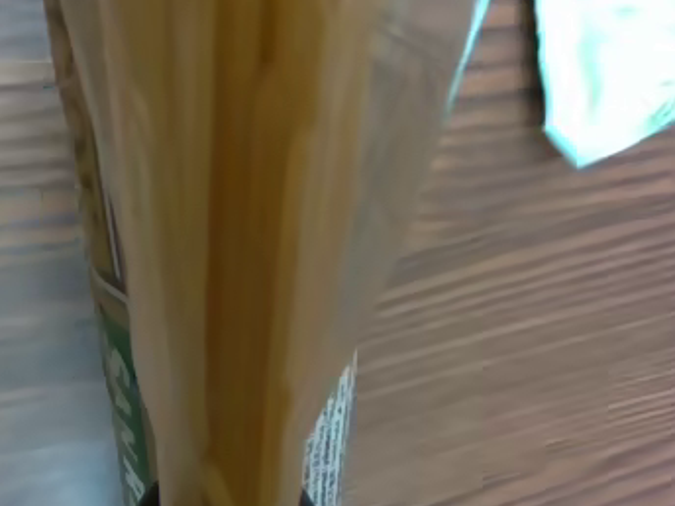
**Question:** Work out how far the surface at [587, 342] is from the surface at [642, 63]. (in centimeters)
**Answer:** 9.2 centimeters

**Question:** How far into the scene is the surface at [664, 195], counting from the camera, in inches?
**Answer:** 9.0 inches

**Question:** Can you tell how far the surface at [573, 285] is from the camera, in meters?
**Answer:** 0.225 meters

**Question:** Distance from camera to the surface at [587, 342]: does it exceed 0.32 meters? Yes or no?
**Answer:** no

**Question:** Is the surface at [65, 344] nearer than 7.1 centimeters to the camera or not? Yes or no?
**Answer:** no

